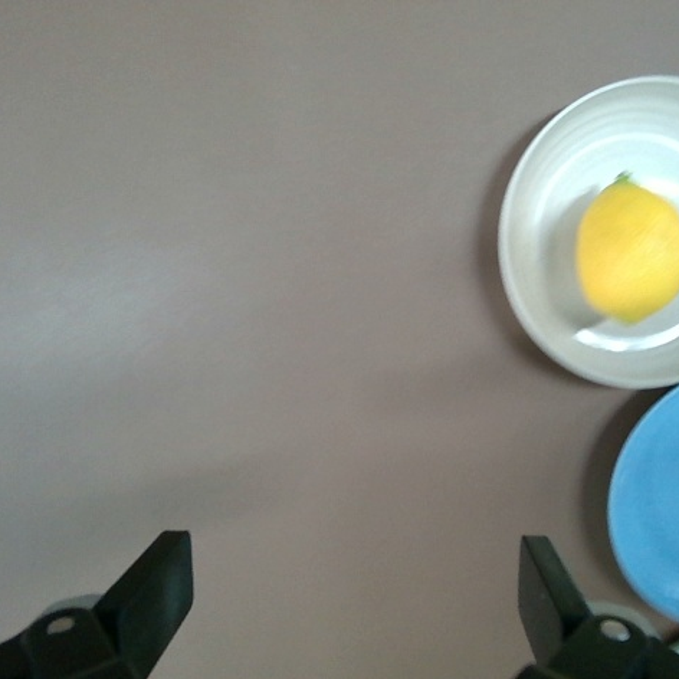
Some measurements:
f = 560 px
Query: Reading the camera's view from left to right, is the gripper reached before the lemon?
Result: yes
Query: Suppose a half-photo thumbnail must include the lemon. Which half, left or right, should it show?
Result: right
